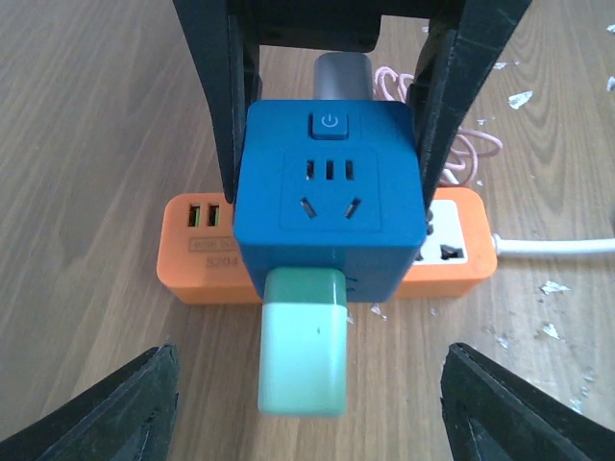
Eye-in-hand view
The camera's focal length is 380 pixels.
If a flash went off at the camera, which object would its light reach first, the blue cube socket or the orange power strip? Answer in JSON.
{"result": "the blue cube socket"}
If this photo were placed immediately to the right of another photo, would the orange power strip be closer to the join than to this photo's outer edge? Answer in JSON.
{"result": "yes"}
Starting at the camera, which would the arm touch after the shorter straight move, the blue cube socket or the orange power strip? Answer in JSON.
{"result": "the blue cube socket"}
If the arm was aimed at the blue cube socket but stopped at the orange power strip, on which side of its target did it miss, left or right? Answer in JSON.
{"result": "left"}
If a gradient fades the image to black at its top edge, which of the blue cube socket or the orange power strip would be dimmed more? Answer in JSON.
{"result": "the blue cube socket"}
